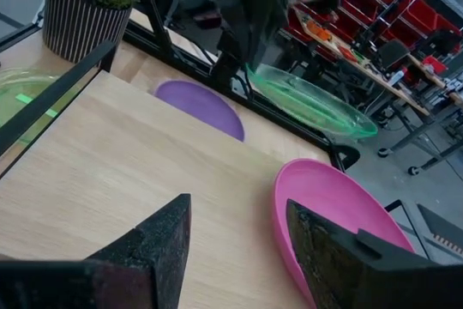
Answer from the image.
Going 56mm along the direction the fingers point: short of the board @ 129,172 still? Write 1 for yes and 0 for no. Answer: 1
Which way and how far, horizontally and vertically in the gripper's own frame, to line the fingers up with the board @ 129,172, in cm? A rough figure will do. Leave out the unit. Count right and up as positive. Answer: (-7, -3)
